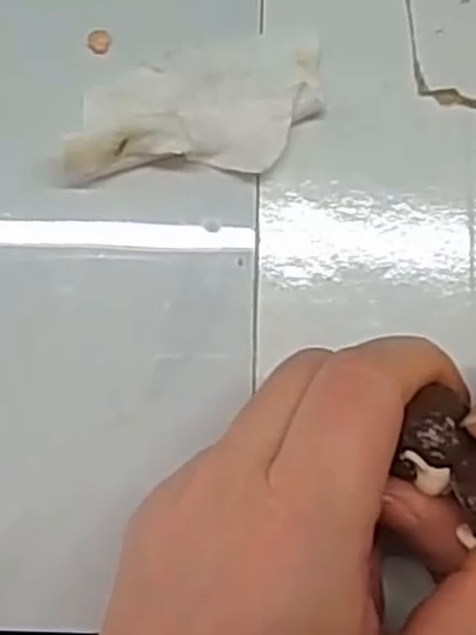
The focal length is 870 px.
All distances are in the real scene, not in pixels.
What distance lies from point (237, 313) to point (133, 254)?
0.035m

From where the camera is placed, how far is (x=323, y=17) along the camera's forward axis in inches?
10.19

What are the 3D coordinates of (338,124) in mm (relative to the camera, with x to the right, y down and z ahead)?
(30, -58, 257)

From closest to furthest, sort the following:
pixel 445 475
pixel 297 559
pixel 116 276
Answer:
pixel 297 559 < pixel 445 475 < pixel 116 276

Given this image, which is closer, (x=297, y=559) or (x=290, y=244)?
(x=297, y=559)

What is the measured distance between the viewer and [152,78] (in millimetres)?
253

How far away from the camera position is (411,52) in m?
0.259

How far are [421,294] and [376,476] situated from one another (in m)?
0.080

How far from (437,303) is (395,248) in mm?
20

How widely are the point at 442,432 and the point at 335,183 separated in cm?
8.9

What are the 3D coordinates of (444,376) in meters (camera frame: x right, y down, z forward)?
(0.049, 0.014, 0.210)

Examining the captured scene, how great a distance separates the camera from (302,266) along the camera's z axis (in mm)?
253

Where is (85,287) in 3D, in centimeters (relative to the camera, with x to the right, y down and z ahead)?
(-4.5, -0.9, 25.1)

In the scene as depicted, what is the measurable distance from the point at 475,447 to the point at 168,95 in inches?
5.16

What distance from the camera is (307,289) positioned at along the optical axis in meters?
0.253

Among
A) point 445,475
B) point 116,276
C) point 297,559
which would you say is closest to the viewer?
point 297,559

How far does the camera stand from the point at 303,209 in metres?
0.254

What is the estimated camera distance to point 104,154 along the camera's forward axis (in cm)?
23.8

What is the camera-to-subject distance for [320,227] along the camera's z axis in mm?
254

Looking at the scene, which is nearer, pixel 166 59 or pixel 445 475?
pixel 445 475

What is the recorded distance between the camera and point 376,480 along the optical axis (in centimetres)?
18.9

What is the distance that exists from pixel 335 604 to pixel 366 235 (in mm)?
112

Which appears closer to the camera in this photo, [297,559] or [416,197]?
[297,559]
